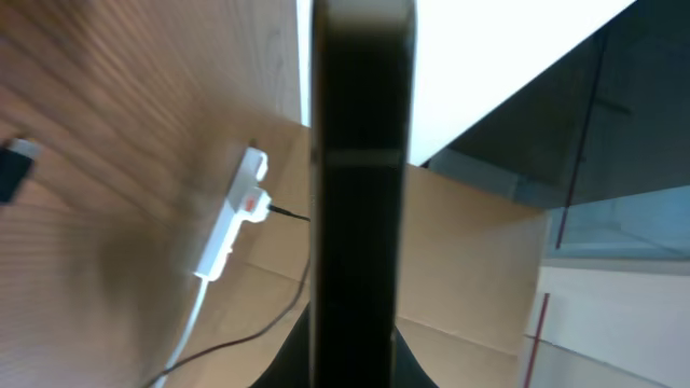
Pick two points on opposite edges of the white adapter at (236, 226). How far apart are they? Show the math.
Real span: about 20.7 cm
Edge pixels: (213, 280), (267, 159)
Span in the image = sqrt((267 - 213)^2 + (280 - 159)^2) = 133 px
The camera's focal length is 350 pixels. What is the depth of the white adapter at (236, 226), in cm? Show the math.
Depth = focal length * real span / span in the image = 350 * 20.7 / 133 = 54.5 cm
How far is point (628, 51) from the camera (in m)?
2.456
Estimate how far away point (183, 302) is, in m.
0.514
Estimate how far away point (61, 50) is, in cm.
16.2
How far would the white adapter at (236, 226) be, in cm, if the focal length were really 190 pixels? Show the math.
Depth = focal length * real span / span in the image = 190 * 20.7 / 133 = 29.6 cm
